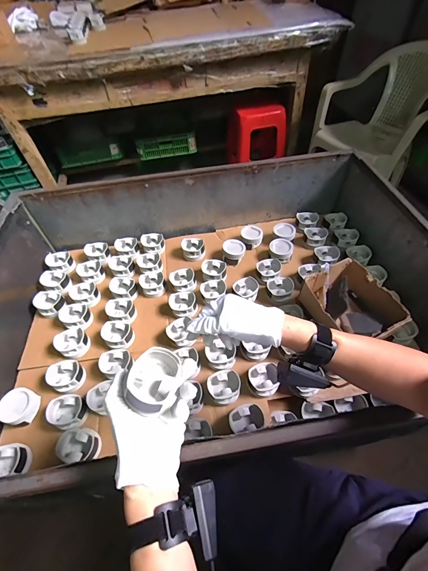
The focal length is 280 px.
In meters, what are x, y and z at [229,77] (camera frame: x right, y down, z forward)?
(0.075, -1.023, 1.376)

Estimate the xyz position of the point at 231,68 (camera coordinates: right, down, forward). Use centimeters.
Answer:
(8.2, -103.7, 134.0)

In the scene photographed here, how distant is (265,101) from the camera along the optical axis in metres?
1.559

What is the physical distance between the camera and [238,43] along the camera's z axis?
48.74 inches

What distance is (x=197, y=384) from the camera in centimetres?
64.9

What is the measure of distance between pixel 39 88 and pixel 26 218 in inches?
29.70

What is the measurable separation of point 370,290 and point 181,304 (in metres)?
0.495

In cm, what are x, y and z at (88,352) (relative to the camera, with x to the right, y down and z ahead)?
(-34.1, 18.2, 75.9)

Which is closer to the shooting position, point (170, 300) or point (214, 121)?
point (170, 300)

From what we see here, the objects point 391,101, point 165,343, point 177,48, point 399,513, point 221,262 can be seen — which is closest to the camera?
point 399,513

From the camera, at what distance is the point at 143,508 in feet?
0.969

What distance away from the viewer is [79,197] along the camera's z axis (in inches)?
33.85

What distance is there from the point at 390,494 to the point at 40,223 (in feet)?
3.589

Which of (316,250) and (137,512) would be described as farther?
(316,250)

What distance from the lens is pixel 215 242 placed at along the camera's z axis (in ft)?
3.218

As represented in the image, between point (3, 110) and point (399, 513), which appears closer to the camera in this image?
point (399, 513)

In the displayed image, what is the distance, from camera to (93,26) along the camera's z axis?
1365 mm

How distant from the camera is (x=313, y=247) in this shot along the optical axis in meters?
0.925

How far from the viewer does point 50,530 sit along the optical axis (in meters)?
0.771

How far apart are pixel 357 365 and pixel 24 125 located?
1740mm

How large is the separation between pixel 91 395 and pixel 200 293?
379 millimetres

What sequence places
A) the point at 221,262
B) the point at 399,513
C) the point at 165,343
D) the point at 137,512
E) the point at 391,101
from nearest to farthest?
the point at 137,512
the point at 399,513
the point at 165,343
the point at 221,262
the point at 391,101

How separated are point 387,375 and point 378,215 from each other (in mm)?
594
